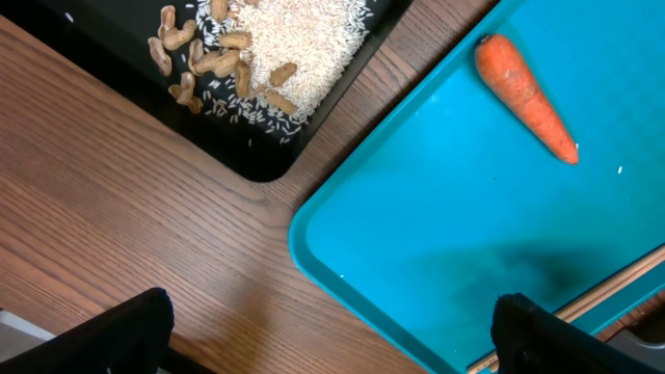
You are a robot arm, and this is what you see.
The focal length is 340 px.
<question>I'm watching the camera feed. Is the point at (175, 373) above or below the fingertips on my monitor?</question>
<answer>In the picture, the point at (175, 373) is below the fingertips.</answer>
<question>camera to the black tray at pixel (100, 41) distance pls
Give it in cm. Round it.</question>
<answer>The camera's distance to the black tray at pixel (100, 41) comes out to 25 centimetres.</answer>
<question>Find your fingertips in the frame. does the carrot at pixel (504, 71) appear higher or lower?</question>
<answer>The carrot at pixel (504, 71) is higher in the frame.</answer>
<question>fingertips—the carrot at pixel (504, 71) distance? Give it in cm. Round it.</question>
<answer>The carrot lies roughly 22 centimetres from the fingertips.</answer>
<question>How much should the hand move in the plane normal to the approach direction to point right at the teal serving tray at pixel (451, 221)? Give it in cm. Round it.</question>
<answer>The sideways and vertical offset from the gripper's axis to the teal serving tray at pixel (451, 221) is 11 centimetres to the right and 9 centimetres down.</answer>
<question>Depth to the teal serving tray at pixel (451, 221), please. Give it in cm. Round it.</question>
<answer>The teal serving tray at pixel (451, 221) lies at roughly 30 centimetres from the camera.</answer>
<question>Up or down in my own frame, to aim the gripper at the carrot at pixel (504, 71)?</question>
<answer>In the end effector's frame, the vertical direction toward the carrot at pixel (504, 71) is up.</answer>
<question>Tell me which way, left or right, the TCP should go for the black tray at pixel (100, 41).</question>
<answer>To bring the tool in line with the black tray at pixel (100, 41), nudge it left.</answer>
